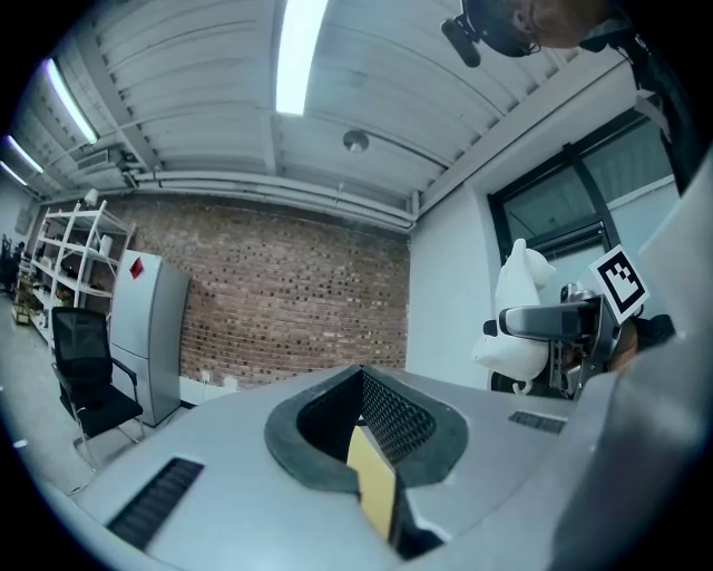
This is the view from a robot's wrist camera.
How far into the scene is the spot at (328, 253), counting from the camera (metres)? Digits only.
Answer:
1.90
what is distance of the spot at (445, 322) to the camera
Answer in metres. Digits only.
Answer:
1.51
How far into the scene is the spot at (489, 242), counting from the camera (metres)? Digits only.
Answer:
1.21
Checking: how far is the spot at (367, 127) from my camera right now (metres)? Digits only.
Answer:
1.17
